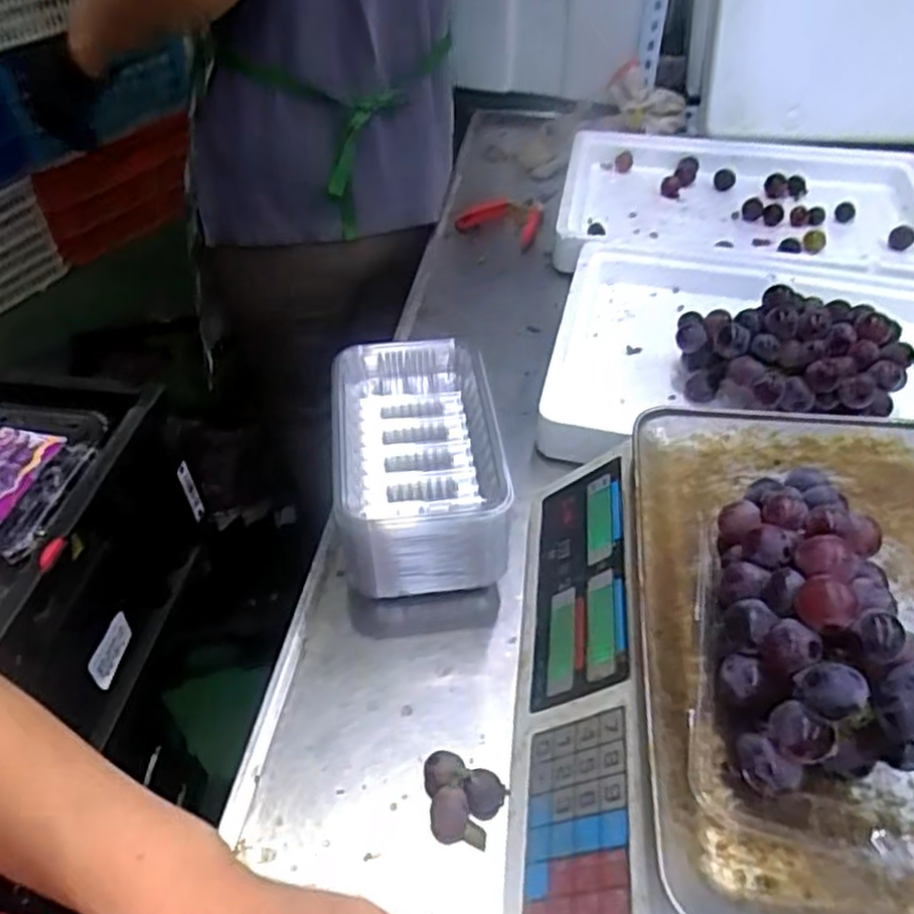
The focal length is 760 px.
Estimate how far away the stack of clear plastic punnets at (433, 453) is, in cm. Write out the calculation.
Edges: (419, 340), (419, 596)
Real size ≈ 19.6 cm
Size in the image = 596 − 340 = 256 px
Depth = focal length × real size / size in the image = 760 × 19.6 / 256 = 58.2 cm
